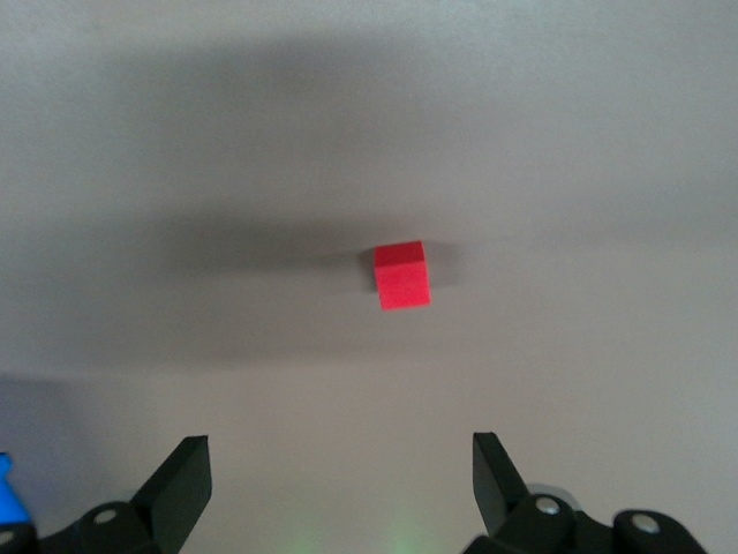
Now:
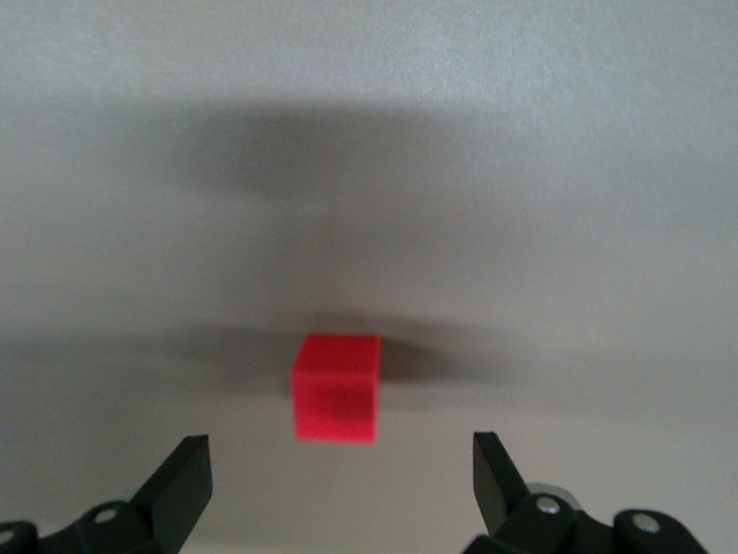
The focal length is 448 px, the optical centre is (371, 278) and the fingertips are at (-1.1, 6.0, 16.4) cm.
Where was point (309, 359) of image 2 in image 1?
[382, 260]
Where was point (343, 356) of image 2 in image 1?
[403, 254]
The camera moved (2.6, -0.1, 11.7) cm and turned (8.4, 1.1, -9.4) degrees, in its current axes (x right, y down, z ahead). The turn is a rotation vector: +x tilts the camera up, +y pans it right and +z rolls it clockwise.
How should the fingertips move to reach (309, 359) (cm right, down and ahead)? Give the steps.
In image 1: (382, 260)
Lens distortion: small
Corrected for the turn = (382, 260) rotated by (-8.4, -1.1, 9.4) degrees = (371, 327)
Disparity in x = 371 − 309 = 62 px
Pixels from centre = 371 − 371 = 0 px
Depth = (focal length × move right − pixels from centre × move ahead) ÷ disparity = (448 × 2.6 − 0 × 11.7) ÷ 62 = (1164.8 − 0) ÷ 62 = 1164.8 ÷ 62 = 18.8 cm
Right of the camera = (x − centre x) × depth ÷ focal length = (309 − 371) × 18.8 ÷ 448 = -2.6 cm
Down from the camera = (y − centre y) × depth ÷ focal length = (359 − 278) × 18.8 ÷ 448 = 3.4 cm
Offset = (right, down, depth) − fingertips = (-2.6, 3.4, 18.8) − (-1.1, 6.0, 16.4) = (-1.5, -2.6, 2.4) cm
Between the fingers? no
